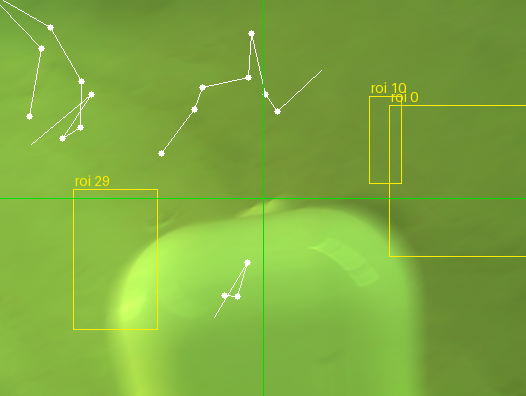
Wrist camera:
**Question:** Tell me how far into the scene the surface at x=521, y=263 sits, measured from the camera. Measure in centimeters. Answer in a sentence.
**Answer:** The camera is separated from the surface at x=521, y=263 by 21.5 centimetres.

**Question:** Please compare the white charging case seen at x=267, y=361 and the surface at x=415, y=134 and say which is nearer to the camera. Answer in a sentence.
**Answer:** Of the white charging case seen at x=267, y=361 and the surface at x=415, y=134, the shallower in depth is the white charging case seen at x=267, y=361.

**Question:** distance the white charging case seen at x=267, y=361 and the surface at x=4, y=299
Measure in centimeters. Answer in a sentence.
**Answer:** Between the white charging case seen at x=267, y=361 and the surface at x=4, y=299, the distance is 18.6 centimetres.

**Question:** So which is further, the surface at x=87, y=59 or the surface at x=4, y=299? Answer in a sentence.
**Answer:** In terms of distance to the camera, between the surface at x=87, y=59 and the surface at x=4, y=299 the larger belongs to the surface at x=87, y=59.

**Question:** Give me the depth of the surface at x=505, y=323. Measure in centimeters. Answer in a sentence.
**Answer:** The distance from the camera to the surface at x=505, y=323 is 20.8 centimetres.

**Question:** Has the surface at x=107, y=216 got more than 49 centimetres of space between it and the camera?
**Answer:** no

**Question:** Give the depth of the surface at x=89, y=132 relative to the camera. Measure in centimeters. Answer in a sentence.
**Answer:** The surface at x=89, y=132 has a depth from the camera of 23.8 centimetres.

